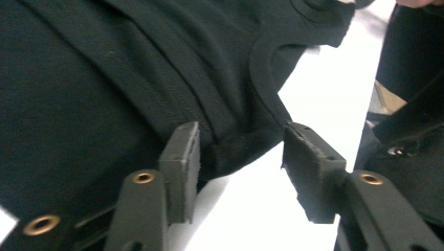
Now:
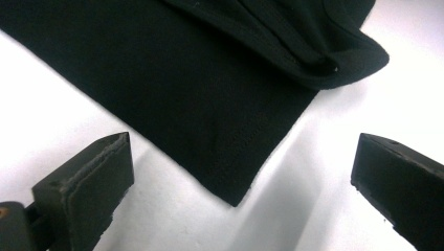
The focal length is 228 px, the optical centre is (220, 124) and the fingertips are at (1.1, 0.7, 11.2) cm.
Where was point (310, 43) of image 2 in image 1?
[229, 106]
